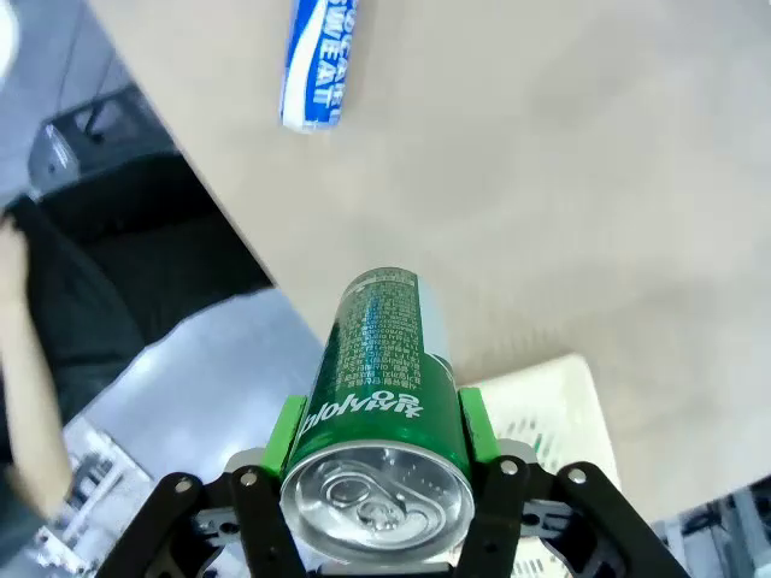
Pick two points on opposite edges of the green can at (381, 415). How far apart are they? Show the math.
True span ~ 4.6 cm
Opposite edges: (298, 423), (459, 408)
Span in pixels = sqrt((459 - 298)**2 + (423 - 408)**2) = 162 px
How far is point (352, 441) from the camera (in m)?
0.099
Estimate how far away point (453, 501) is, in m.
0.105
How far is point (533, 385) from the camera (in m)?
0.438
